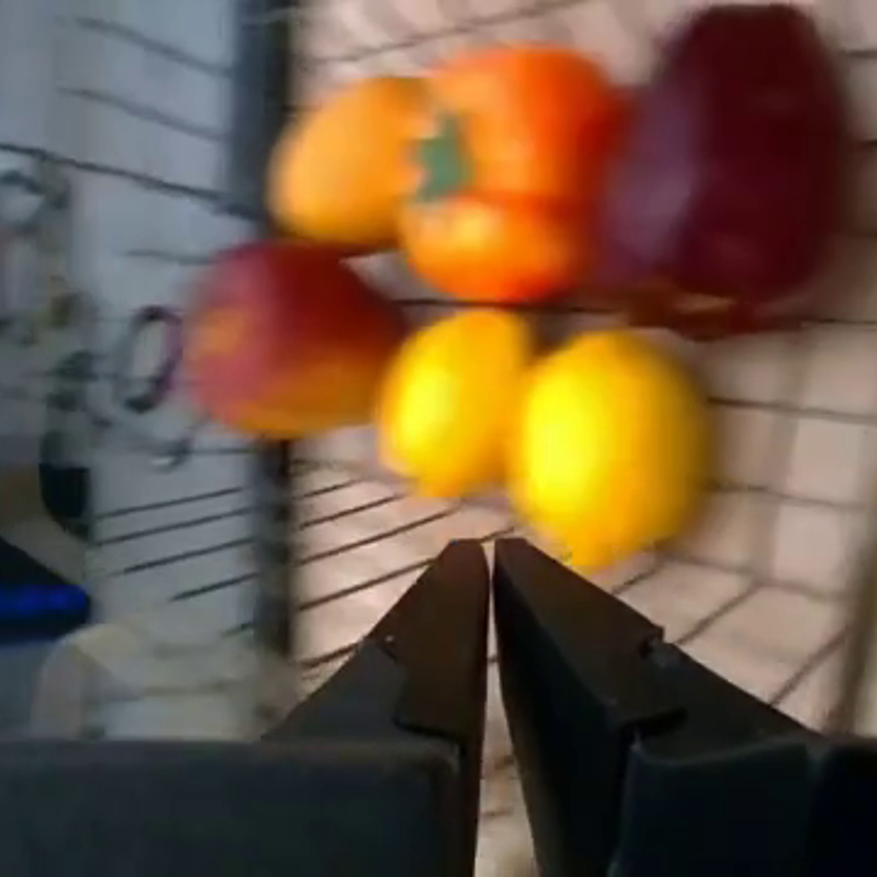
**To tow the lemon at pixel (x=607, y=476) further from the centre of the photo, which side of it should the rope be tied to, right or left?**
right

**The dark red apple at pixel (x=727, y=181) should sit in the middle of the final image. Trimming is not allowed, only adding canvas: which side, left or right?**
right

